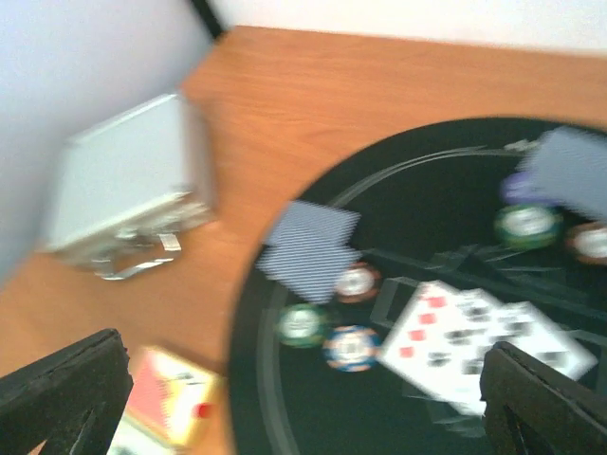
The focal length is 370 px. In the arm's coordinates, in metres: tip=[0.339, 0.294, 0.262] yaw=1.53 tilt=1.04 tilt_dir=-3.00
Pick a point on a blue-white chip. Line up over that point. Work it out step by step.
Blue-white chip: at (351, 348)
Spot straight below the gripper: (398, 427)
Offset right in the image ~ -0.035 m
Offset up in the image ~ 0.063 m
Image right, in the arm's axes = (cos(yaw), sin(yaw)) = (cos(1.53), sin(1.53)) = (0.041, 0.999)
Image up, in the arm's axes = (-sin(yaw), cos(yaw)) = (-0.999, 0.041)
Move = offset right * image right + offset up * image up = -0.035 * (0.041, 0.999) + 0.063 * (-0.999, 0.041) = (-0.064, -0.032) m
Goal = tip + move = (0.339, 0.294) + (-0.064, -0.032) = (0.275, 0.262) m
Distance to move = sqrt((-0.064)**2 + (-0.032)**2) = 0.072 m
Lined up before the move (within 0.02 m)? 0.072 >= 0.02, so no
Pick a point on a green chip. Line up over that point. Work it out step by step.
Green chip: at (525, 227)
Spot straight below the gripper: (398, 427)
Offset right in the image ~ 0.130 m
Offset up in the image ~ 0.152 m
Image right, in the arm's axes = (cos(yaw), sin(yaw)) = (cos(1.53), sin(1.53)) = (0.041, 0.999)
Image up, in the arm's axes = (-sin(yaw), cos(yaw)) = (-0.999, 0.041)
Move = offset right * image right + offset up * image up = 0.130 * (0.041, 0.999) + 0.152 * (-0.999, 0.041) = (-0.147, 0.136) m
Goal = tip + move = (0.339, 0.294) + (-0.147, 0.136) = (0.192, 0.430) m
Distance to move = sqrt((-0.147)**2 + 0.136**2) = 0.200 m
Lined up before the move (within 0.02 m)? 0.200 >= 0.02, so no
